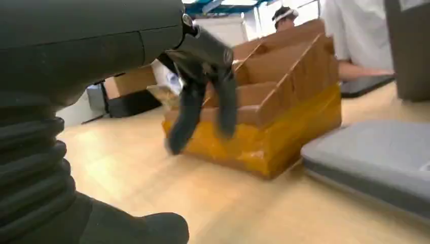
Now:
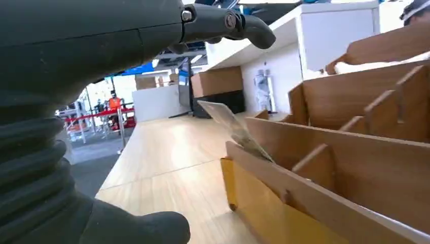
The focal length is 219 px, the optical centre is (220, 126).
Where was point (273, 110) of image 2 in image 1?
hidden
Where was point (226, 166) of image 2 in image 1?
[165, 125]
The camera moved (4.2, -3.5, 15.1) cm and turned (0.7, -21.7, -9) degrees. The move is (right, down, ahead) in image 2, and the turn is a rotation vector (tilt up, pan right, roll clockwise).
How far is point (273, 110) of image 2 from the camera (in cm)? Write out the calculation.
Match in image 1: hidden, so can't triangulate
Depth by eye ≈ 84.9 cm
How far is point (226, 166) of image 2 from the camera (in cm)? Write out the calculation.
Match in image 1: (165, 125)
Lens distortion: small
With the camera's turn undone = (165, 125) rotated by (-0.7, 21.7, 9) degrees = (249, 126)
Disparity in y = 126 - 166 = -40 px
Pixels from centre = 126 - 126 = 0 px
Depth = (focal length * move down - pixels from centre * move ahead) / disparity = (219 * (-3.5) - 0 * 15.1) / (-40) = (-766.5 - 0) / (-40) = -766.5 / (-40) = 19.2 cm
